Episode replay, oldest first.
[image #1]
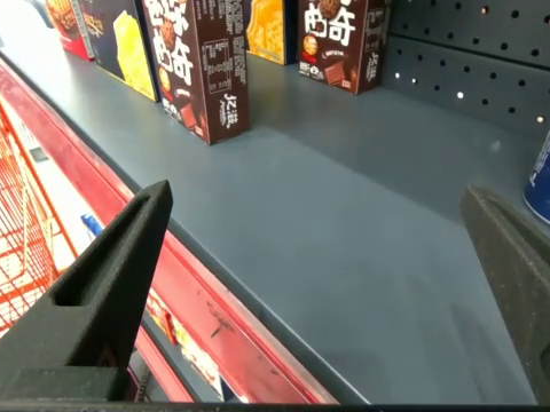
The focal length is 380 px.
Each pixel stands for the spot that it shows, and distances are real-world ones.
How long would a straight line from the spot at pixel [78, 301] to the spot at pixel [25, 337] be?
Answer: Close to 0.5 inches.
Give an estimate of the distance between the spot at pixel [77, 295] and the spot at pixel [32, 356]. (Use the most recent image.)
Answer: 0.7 inches
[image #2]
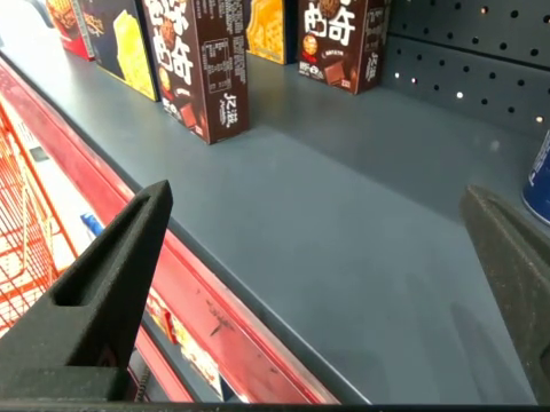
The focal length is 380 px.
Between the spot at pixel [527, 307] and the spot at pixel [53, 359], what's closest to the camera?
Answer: That's the spot at pixel [53, 359].
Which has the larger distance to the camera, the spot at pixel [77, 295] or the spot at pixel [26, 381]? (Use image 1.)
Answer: The farther one is the spot at pixel [77, 295].
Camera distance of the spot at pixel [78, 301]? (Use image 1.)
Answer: About 3.3 inches.
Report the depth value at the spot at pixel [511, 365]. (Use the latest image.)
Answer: That's 6.5 inches.
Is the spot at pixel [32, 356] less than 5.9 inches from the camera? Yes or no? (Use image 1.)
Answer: Yes.
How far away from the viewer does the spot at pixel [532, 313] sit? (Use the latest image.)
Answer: Looks like 3.4 inches.
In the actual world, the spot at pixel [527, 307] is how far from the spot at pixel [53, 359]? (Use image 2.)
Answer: ~4.0 inches
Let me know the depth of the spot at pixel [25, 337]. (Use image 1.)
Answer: About 2.8 inches.
